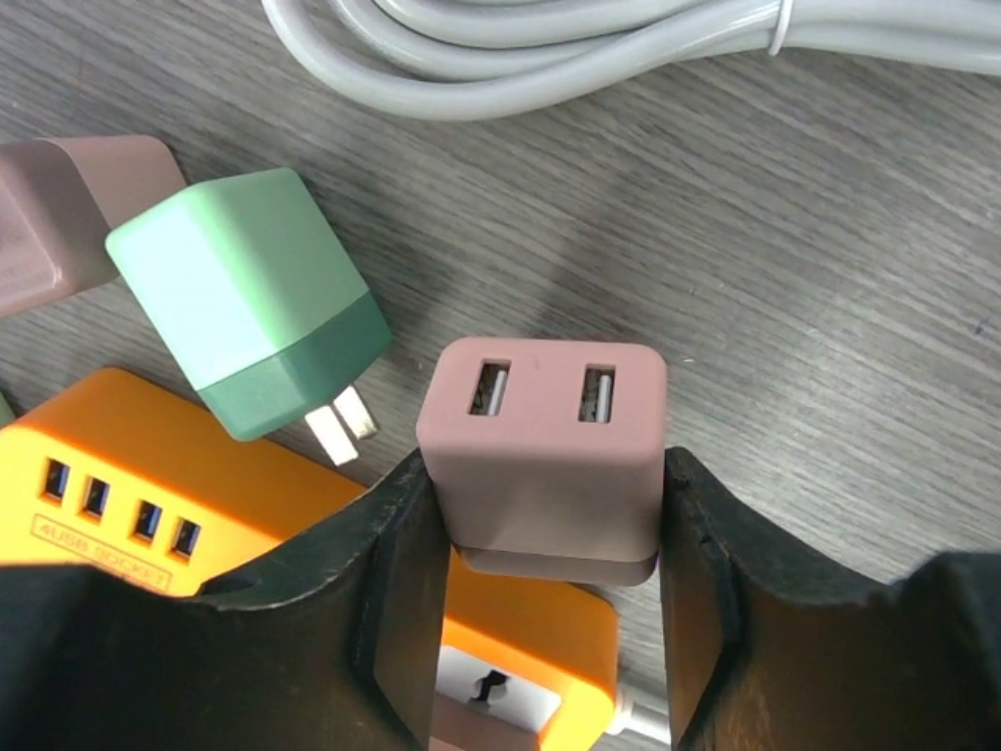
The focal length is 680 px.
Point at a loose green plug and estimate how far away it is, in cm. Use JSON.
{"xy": [241, 299], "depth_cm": 12.0}
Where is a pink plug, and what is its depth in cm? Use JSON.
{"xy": [551, 446], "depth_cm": 10.3}
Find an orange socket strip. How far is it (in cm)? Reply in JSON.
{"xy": [132, 471], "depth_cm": 14.9}
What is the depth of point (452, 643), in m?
0.159
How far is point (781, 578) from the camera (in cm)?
7.5
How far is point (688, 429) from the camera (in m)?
0.168
